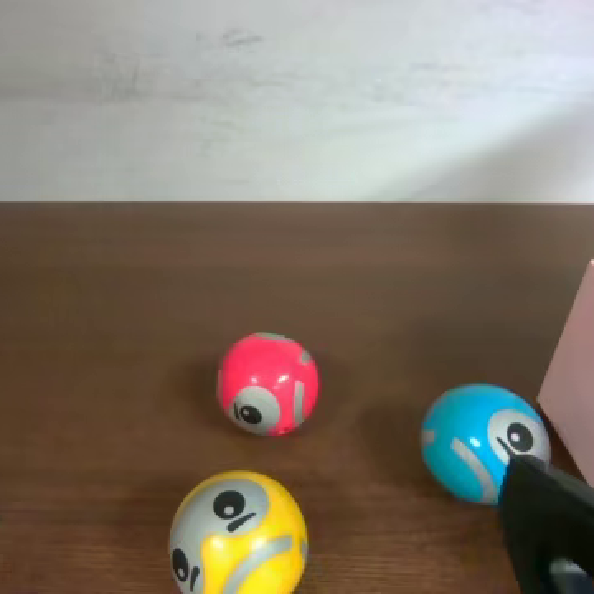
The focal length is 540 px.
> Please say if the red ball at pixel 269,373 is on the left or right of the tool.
right
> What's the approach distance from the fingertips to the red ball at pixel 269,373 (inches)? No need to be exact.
roughly 7 in
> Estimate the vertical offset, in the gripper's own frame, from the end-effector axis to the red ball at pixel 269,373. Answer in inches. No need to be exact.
down 4 in
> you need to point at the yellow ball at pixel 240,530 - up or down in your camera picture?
down
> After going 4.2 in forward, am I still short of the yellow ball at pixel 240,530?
nope
